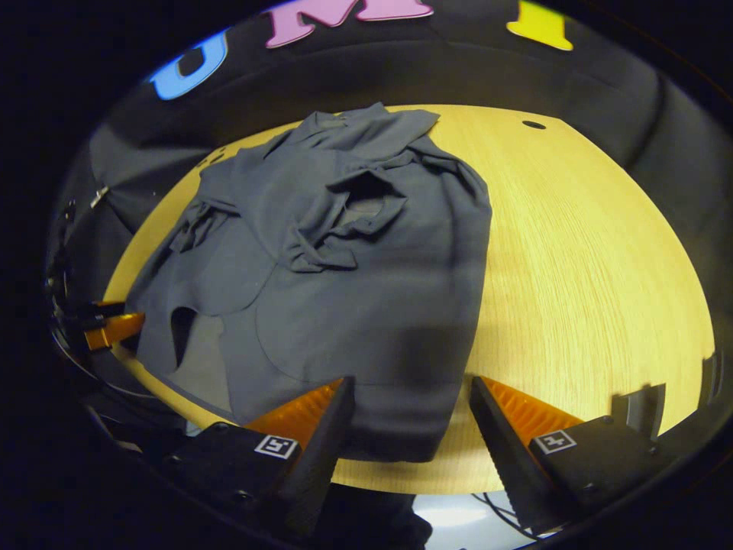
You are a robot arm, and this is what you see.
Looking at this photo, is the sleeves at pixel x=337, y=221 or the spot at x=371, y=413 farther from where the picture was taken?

the sleeves at pixel x=337, y=221

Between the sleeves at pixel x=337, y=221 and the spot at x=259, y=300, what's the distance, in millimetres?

106 mm

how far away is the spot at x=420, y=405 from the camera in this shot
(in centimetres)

12.0 cm

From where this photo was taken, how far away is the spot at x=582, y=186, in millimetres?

210 mm

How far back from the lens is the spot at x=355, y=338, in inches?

6.2 in

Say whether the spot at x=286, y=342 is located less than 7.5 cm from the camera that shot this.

nope

